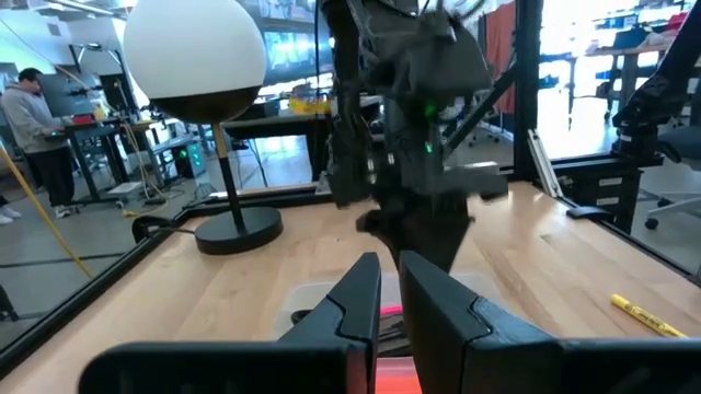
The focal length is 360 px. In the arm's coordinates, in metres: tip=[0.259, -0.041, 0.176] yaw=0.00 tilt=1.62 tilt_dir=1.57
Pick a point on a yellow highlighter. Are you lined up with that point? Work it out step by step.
Yellow highlighter: at (651, 321)
Spot straight below the gripper: below the image
Offset right in the image ≈ 0.249 m
Offset up in the image ≈ 0.183 m
Image right, in the arm's axes = (cos(yaw), sin(yaw)) = (cos(0.00), sin(0.00)) = (1.000, 0.000)
Image up, in the arm's axes = (-sin(yaw), cos(yaw)) = (0.000, 1.000)
Move = offset right × image right + offset up × image up = 0.249 × (1.000, 0.000) + 0.183 × (0.000, 1.000) = (0.249, 0.183) m
Target = tip + move = (0.259, -0.041) + (0.249, 0.183) = (0.508, 0.142) m
Distance to move = √(0.249² + 0.183²) = 0.309 m
Lined up (within 0.02 m)? 0.309 ≥ 0.02, so no
